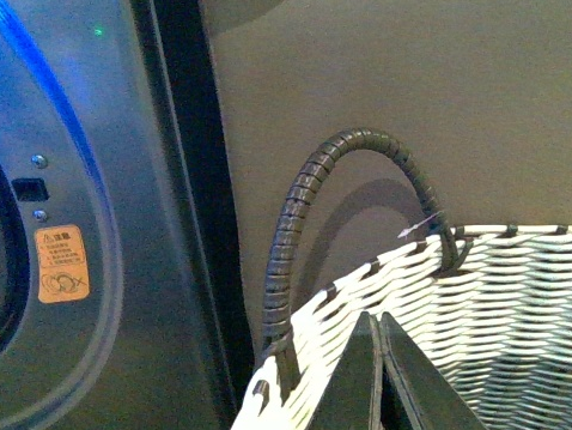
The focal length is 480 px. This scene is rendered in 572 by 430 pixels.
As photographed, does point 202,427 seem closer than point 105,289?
No

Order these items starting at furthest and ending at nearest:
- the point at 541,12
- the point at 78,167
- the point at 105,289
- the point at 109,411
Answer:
the point at 109,411 → the point at 105,289 → the point at 78,167 → the point at 541,12

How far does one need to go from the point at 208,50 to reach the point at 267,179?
8.4 cm

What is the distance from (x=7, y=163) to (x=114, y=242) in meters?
0.076

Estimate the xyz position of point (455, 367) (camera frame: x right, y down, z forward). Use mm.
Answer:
(126, 113, 344)

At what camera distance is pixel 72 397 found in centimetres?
38.8

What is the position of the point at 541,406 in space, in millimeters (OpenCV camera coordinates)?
(204, 153, 362)

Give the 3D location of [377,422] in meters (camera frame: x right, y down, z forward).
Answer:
(0.013, 0.030, 0.067)

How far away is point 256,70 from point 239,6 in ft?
0.112

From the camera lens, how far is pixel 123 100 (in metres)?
0.269

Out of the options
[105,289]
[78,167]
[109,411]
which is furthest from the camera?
[109,411]

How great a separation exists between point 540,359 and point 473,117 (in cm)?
19.7

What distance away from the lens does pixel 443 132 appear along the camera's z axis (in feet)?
0.914

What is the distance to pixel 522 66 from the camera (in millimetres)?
256

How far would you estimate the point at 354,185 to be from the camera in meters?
0.306

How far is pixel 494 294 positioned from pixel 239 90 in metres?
0.213

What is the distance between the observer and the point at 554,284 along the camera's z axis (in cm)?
30.9

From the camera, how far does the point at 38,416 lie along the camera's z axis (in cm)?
40.5

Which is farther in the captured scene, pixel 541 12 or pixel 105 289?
pixel 105 289

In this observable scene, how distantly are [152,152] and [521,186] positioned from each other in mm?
226

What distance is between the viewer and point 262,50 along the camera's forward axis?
0.881 ft

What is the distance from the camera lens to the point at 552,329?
32.8 cm

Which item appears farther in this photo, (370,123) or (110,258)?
(110,258)
